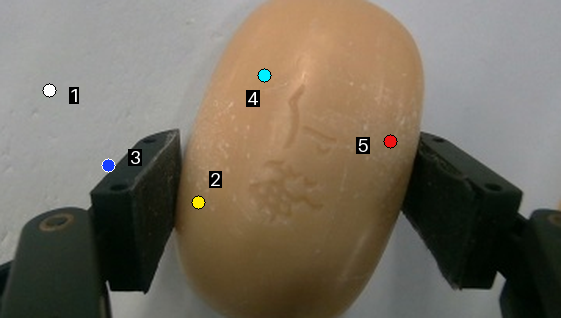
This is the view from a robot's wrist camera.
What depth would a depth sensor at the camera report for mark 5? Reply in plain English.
Its depth is about 8.1 centimetres.

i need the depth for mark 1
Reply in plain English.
Around 10.7 centimetres.

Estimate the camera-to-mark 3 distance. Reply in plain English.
Its depth is about 10.7 centimetres.

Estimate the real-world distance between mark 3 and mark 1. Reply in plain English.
3.1 centimetres or so.

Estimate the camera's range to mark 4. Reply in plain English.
The camera is 8.1 centimetres from mark 4.

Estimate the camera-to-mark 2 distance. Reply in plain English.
8.3 centimetres, roughly.

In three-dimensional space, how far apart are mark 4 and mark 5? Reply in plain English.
Around 3.4 centimetres, point to point.

